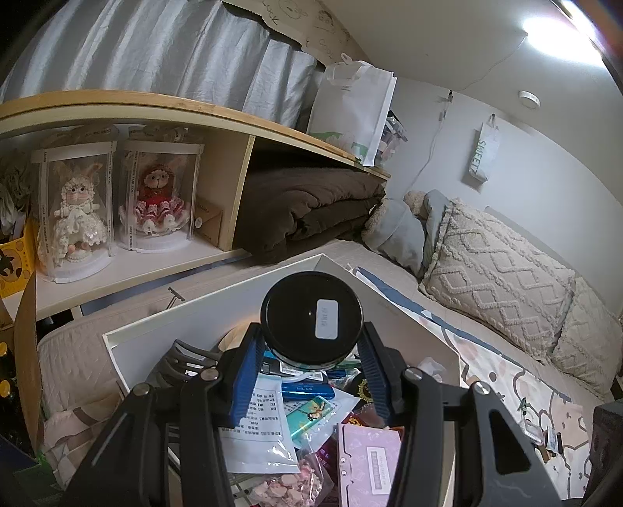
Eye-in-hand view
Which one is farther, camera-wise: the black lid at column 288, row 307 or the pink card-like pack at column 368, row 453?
That would be the pink card-like pack.

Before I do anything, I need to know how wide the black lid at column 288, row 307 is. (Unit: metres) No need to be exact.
Something like 0.05 m.

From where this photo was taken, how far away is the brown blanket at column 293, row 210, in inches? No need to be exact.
It's roughly 19 in from the lens.

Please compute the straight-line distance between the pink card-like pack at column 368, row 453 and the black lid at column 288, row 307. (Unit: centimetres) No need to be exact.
My estimate is 15 cm.

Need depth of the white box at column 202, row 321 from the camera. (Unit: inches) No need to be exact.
The camera is 8 in from the white box at column 202, row 321.

